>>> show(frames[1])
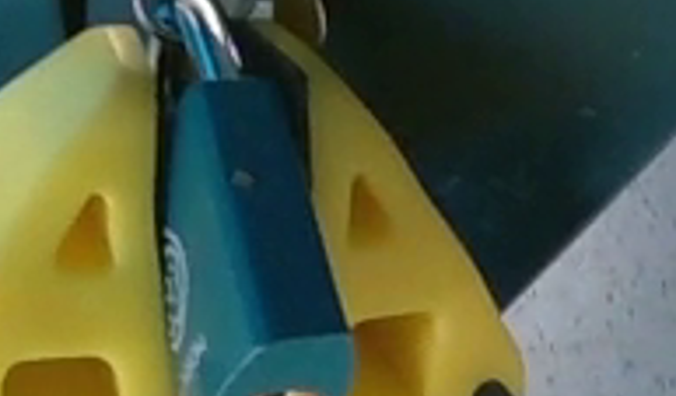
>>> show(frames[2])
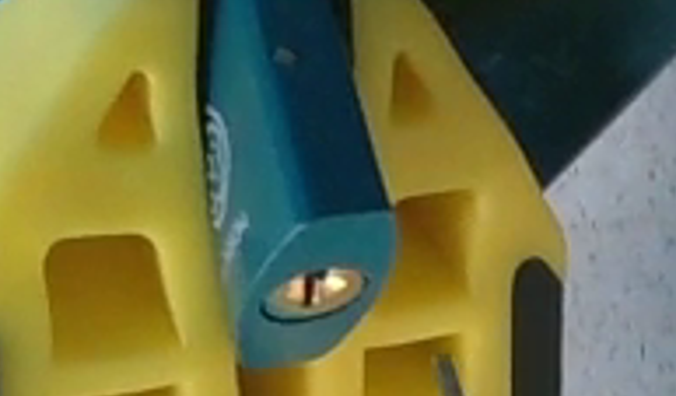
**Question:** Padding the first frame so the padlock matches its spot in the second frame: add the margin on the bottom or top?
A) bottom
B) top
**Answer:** A

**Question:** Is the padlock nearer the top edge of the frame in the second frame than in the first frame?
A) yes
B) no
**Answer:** A

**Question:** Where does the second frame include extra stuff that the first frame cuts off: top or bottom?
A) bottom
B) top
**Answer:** A

